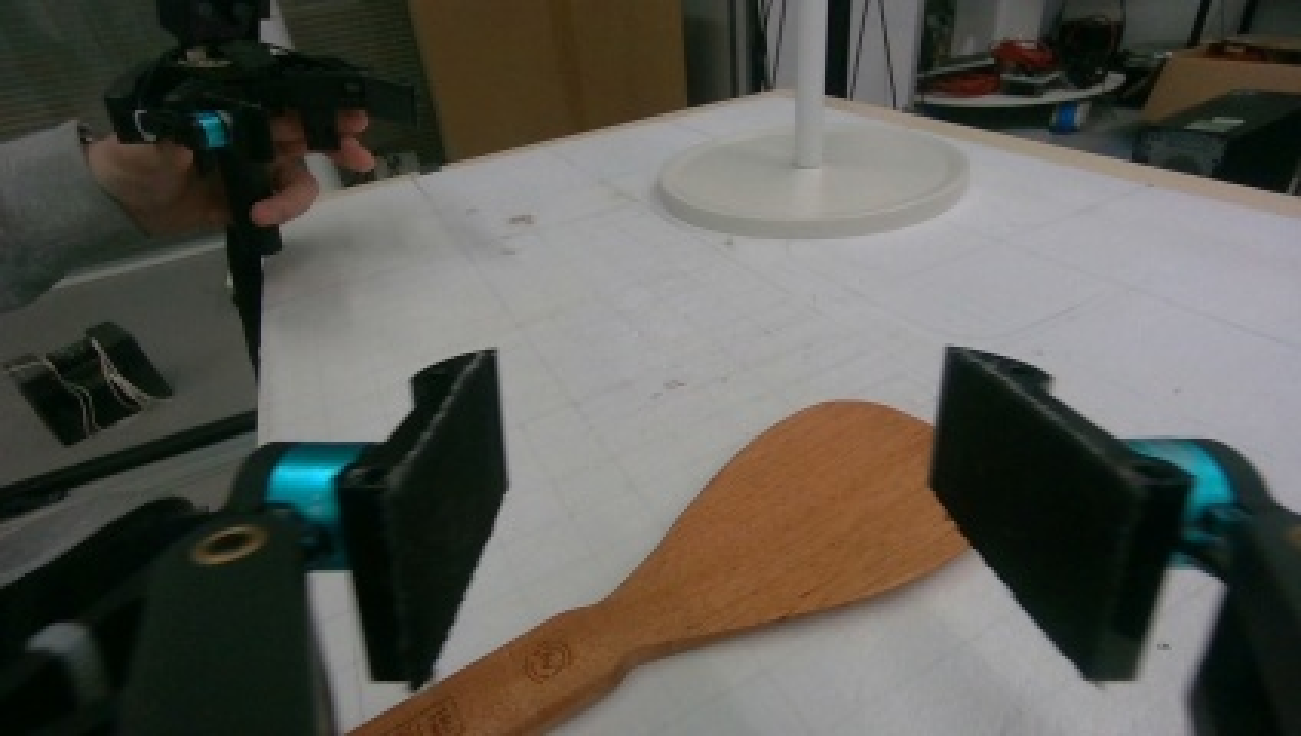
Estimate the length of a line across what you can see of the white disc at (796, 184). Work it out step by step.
Actual size ≈ 19.3 cm
Edges: (661, 196), (963, 171)
Size in pixels = √((963 - 661)² + (196 - 171)²) = 303 px
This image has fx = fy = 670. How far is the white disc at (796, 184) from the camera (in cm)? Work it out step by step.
Distance = focal length × actual size / size in pixels = 670 × 19.3 / 303 = 42.7 cm
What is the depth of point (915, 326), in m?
0.295
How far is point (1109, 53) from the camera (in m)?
2.641
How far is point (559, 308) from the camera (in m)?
0.348
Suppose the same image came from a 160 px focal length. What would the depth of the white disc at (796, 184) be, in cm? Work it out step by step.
Distance = focal length × actual size / size in pixels = 160 × 19.3 / 303 = 10.2 cm
